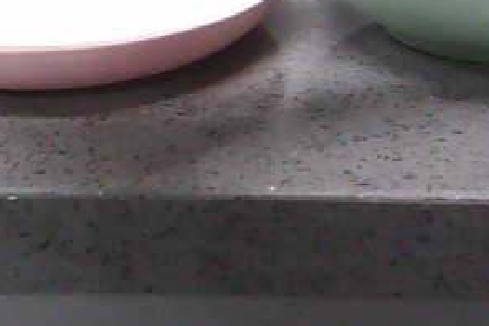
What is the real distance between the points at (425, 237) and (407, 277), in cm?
1.6
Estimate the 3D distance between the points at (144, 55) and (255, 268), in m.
0.087
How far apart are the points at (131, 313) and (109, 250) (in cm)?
4.5
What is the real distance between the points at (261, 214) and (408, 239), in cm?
4.7
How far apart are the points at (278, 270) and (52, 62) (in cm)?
10.6
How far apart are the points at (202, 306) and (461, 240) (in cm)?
9.8
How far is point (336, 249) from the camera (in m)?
0.257
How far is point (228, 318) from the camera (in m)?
0.294
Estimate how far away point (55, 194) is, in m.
0.253
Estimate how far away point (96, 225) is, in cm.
25.6
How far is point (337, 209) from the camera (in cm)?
25.1
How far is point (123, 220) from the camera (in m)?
0.255
